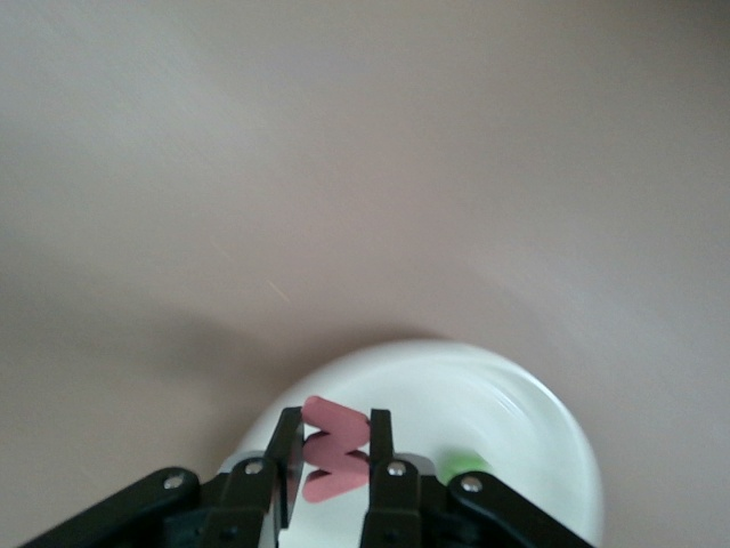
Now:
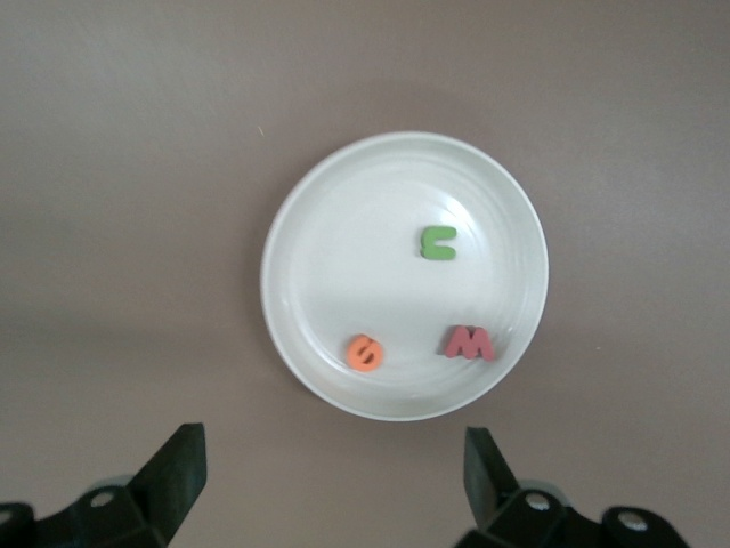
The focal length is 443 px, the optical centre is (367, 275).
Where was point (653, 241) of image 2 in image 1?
[698, 502]
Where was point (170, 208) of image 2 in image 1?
[115, 351]
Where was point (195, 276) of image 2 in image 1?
[123, 448]
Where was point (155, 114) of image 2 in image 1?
[131, 227]
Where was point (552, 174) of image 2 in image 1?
[604, 403]
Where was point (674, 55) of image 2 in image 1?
out of view
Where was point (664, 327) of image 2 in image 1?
out of view
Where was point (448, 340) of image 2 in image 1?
out of view
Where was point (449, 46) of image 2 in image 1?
[524, 232]
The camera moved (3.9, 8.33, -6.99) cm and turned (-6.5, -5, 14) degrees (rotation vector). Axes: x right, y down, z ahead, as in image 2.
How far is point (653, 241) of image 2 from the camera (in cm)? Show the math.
Match in image 1: (698, 502)
Lens distortion: small
With the camera's turn undone = (698, 502) rotated by (6.5, 5, -14) degrees = (789, 364)
Disparity in x = 789 - 653 = 136 px
Pixels from centre = 789 - 367 = 422 px
Depth = (focal length * move right - pixels from centre * move ahead) / disparity = (443 * 3.9 - 422 * (-6.99)) / 136 = (1727.7 - (-2949.78)) / 136 = 4677.48 / 136 = 34.4 cm
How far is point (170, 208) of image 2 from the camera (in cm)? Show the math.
Match in image 1: (115, 351)
Lens distortion: small
With the camera's turn undone = (115, 351) rotated by (6.5, 5, -14) degrees = (186, 349)
Disparity in y = 349 - 208 = 141 px
Pixels from centre = 349 - 275 = 74 px
Depth = (focal length * move down - pixels from centre * move ahead) / disparity = (443 * 8.33 - 74 * (-6.99)) / 141 = (3690.19 - (-517.26)) / 141 = 4207.45 / 141 = 29.8 cm
